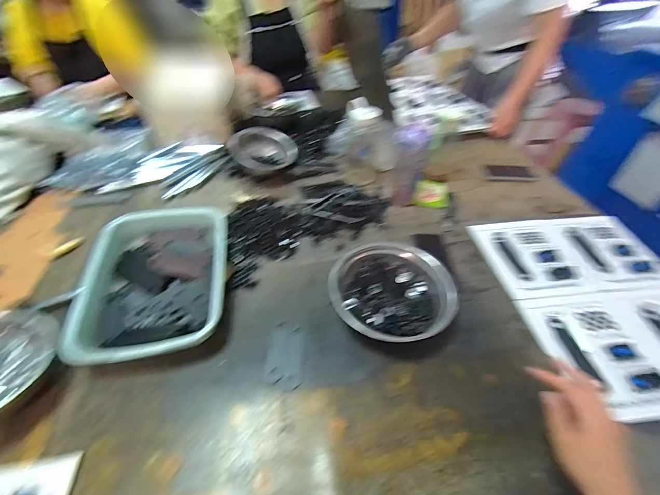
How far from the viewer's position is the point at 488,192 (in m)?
0.853

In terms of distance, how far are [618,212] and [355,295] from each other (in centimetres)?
192.5

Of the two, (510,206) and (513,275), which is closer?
(513,275)

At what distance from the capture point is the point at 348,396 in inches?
18.38

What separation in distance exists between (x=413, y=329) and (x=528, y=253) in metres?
0.364

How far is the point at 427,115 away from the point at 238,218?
855 millimetres

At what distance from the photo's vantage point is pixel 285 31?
1.296 m

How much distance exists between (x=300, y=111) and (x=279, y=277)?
2.401 feet

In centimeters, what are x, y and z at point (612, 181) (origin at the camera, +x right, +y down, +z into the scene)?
(154.1, -36.1, 160.8)

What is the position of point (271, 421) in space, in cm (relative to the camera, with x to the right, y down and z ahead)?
(-8.9, 26.4, 44.7)

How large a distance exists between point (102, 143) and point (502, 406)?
1270 mm

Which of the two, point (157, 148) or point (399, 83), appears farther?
point (399, 83)

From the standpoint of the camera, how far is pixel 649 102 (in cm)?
126.1

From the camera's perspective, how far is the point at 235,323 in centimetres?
57.1

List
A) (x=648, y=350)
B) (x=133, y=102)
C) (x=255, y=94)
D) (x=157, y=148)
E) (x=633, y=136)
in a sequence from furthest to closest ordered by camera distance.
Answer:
(x=633, y=136) → (x=133, y=102) → (x=255, y=94) → (x=157, y=148) → (x=648, y=350)

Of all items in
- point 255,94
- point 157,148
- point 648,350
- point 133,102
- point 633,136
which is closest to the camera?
point 648,350

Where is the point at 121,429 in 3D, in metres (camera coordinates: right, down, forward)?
(-0.310, 0.271, 0.438)

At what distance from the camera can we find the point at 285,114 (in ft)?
3.574

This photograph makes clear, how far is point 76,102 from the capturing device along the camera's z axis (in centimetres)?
105.1

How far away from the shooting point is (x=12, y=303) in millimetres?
589

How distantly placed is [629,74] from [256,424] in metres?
2.066

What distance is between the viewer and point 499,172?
3.051 feet

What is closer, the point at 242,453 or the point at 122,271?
the point at 242,453
